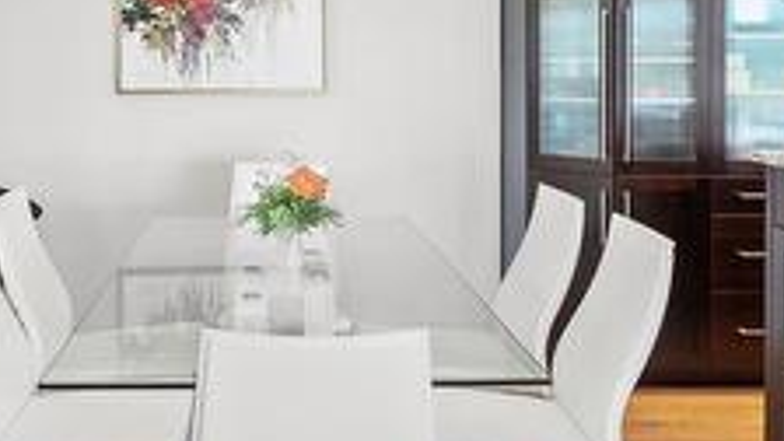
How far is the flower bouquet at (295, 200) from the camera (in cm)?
269.9
